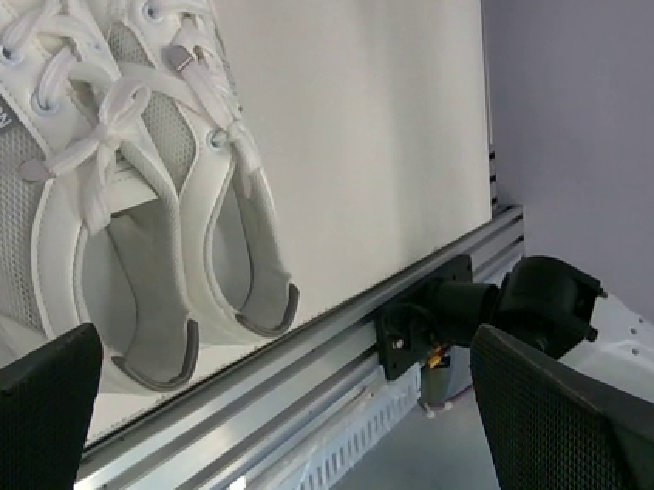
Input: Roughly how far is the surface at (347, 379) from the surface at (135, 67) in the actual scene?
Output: 325 mm
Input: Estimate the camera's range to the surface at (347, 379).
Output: 501 mm
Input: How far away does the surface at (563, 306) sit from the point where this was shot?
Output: 505 mm
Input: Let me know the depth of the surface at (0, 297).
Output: 222 mm
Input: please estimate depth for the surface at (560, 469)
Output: 103 mm
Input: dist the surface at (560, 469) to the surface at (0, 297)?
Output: 202 mm
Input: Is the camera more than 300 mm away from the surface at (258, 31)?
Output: yes
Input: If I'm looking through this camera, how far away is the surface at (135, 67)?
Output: 254 mm
